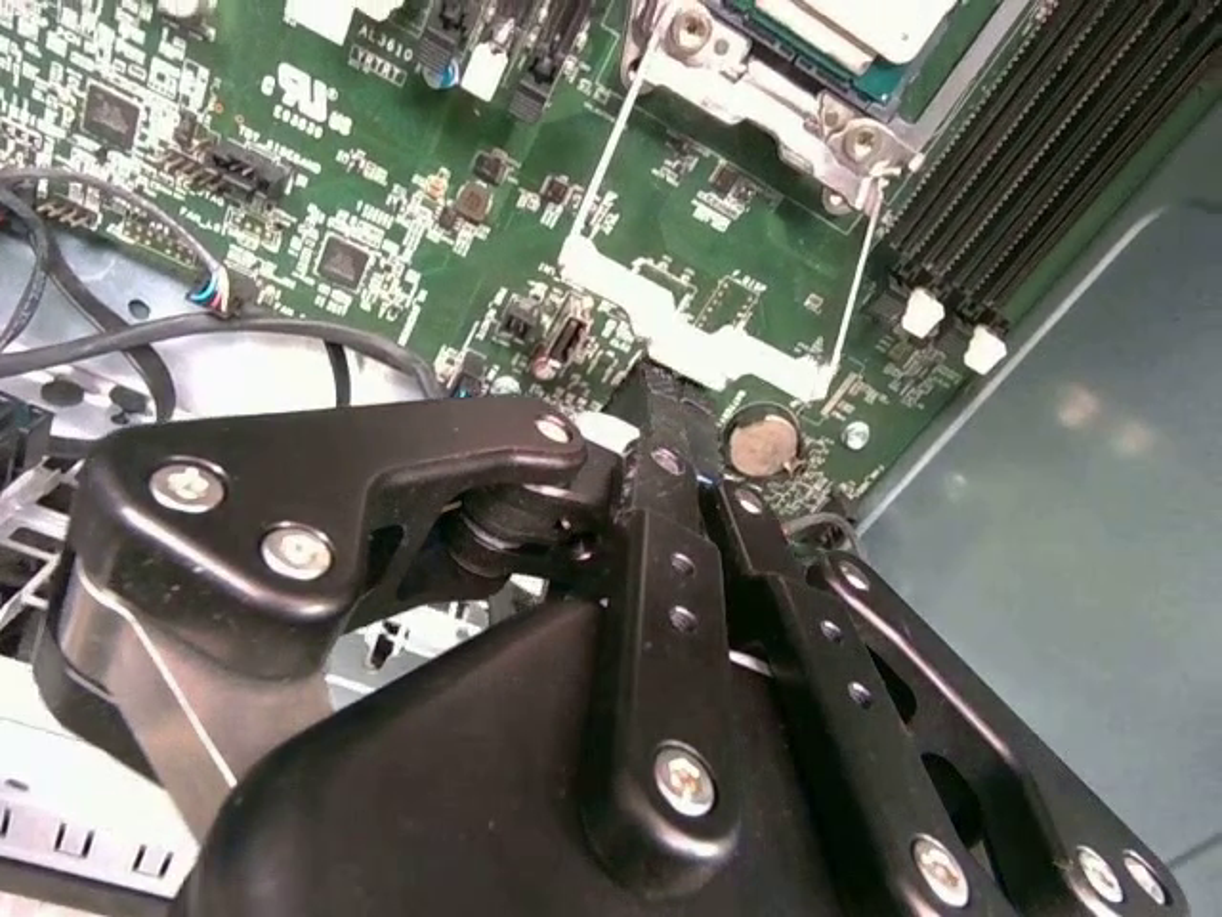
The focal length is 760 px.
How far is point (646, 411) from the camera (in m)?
0.141
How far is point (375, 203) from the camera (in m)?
0.184
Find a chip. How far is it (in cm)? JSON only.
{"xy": [346, 262], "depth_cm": 19.1}
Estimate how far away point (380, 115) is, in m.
0.173
